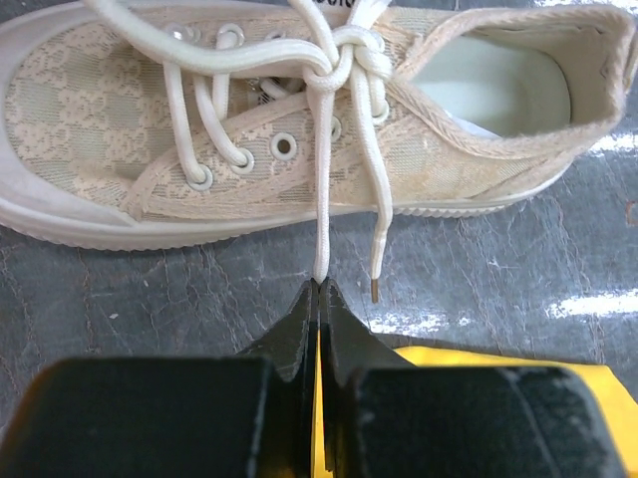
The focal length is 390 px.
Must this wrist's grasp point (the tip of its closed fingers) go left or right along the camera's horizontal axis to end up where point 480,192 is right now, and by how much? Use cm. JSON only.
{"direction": "right", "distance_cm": 5.9}

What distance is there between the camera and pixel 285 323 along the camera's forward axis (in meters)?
0.10

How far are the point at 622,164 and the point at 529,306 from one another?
9.7cm

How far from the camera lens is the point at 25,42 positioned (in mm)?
127

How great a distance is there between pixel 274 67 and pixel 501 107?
10.1 centimetres

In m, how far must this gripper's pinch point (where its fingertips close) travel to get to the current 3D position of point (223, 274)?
0.06

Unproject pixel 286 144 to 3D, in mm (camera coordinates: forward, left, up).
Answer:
(128, 13, 31)

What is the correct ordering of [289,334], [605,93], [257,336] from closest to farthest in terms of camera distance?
[289,334] < [605,93] < [257,336]

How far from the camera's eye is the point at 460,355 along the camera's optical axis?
0.20 meters

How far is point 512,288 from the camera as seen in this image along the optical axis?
210 mm

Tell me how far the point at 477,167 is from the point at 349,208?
46 mm

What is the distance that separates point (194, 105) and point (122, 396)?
0.388 feet

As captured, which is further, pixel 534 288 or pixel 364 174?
pixel 534 288

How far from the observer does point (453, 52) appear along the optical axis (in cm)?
14.8

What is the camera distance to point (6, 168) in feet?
0.41

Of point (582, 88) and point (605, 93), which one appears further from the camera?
point (582, 88)

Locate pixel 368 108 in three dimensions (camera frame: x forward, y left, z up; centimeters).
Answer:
(11.4, -1.3, 3.9)

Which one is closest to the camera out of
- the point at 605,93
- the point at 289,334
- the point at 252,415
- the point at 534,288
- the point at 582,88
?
the point at 252,415

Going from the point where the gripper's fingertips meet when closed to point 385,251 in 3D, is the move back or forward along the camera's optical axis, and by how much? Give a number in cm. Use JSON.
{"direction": "forward", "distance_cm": 4.9}

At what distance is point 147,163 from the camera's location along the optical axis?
14.8cm

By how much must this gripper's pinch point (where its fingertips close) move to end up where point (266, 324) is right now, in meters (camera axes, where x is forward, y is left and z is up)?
(0.041, 0.027, -0.022)

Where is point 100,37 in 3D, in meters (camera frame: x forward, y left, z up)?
(0.132, 0.077, 0.069)

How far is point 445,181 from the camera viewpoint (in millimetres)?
133

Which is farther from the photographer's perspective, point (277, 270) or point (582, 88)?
point (277, 270)

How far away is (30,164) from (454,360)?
0.19 m

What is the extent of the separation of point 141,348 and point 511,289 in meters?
0.19

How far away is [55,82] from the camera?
0.13m
